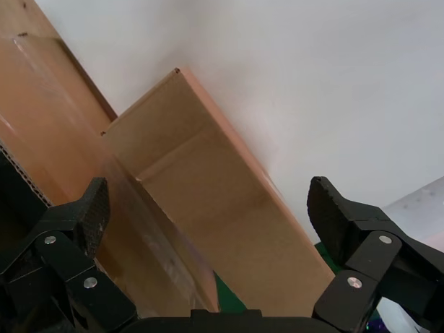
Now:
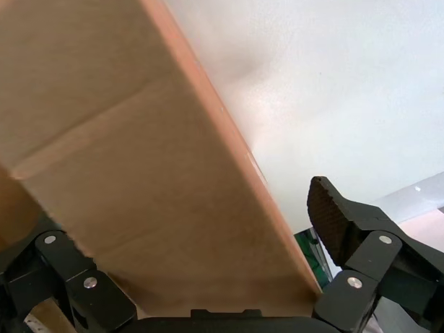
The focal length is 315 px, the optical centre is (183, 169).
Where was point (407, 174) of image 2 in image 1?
[407, 184]
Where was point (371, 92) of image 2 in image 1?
[359, 119]
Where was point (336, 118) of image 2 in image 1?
[334, 143]
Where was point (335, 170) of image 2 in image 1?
[341, 186]
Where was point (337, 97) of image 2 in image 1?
[331, 127]
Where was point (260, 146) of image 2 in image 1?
[273, 172]
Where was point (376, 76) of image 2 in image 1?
[360, 106]
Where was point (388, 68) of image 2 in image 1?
[369, 99]
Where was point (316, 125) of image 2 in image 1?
[318, 150]
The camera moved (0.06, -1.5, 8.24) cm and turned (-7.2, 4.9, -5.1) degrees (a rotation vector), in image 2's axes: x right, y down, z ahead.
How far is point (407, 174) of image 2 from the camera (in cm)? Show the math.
Match in image 1: (407, 184)
Lens distortion: small
Corrected for the turn = (407, 184) rotated by (7.2, -4.9, 5.1) degrees = (368, 162)
Disparity in x = 368 - 407 = -39 px
Pixels from centre = 368 - 183 = 185 px
Depth = (focal length · move right - pixels from centre · move ahead) / disparity = (315 · 0.06 - 185 · 8.24) / (-39) = (18.9 - 1524.4) / (-39) = -1505.5 / (-39) = 38.6 cm
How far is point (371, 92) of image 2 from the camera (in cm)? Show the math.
Match in image 1: (359, 119)
Lens distortion: small
Corrected for the turn = (359, 119) rotated by (7.2, -4.9, 5.1) degrees = (334, 95)
Disparity in x = 334 - 371 = -37 px
Pixels from centre = 334 - 183 = 151 px
Depth = (focal length · move right - pixels from centre · move ahead) / disparity = (315 · 0.06 - 151 · 8.24) / (-37) = (18.9 - 1244.24) / (-37) = -1225.34 / (-37) = 33.1 cm
